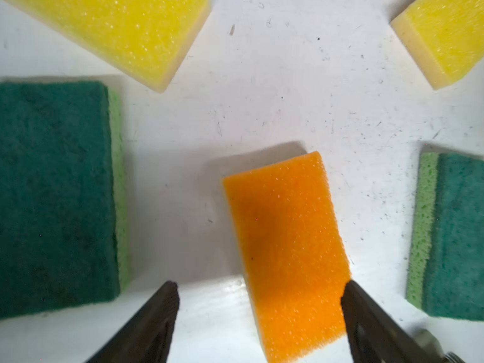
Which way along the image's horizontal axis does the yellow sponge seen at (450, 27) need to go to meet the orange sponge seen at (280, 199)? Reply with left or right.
Left.
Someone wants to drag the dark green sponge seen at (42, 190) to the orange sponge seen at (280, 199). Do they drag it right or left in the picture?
Right.
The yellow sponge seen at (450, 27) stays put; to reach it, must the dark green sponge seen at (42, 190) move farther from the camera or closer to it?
Farther.
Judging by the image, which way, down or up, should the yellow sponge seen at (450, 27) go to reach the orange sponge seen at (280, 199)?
Down.
